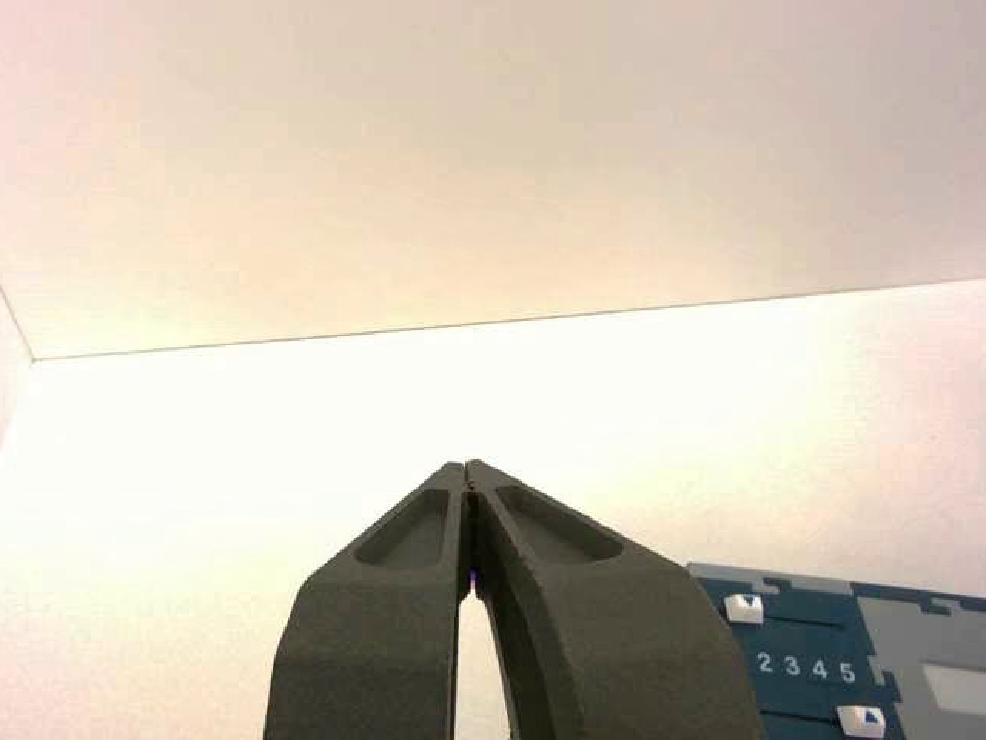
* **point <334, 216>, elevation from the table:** 0.142 meters
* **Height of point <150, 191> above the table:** 0.177 meters
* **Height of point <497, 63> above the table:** 0.269 meters
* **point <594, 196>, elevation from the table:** 0.145 meters
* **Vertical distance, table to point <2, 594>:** 0.000 meters
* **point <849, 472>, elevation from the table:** 0.000 meters
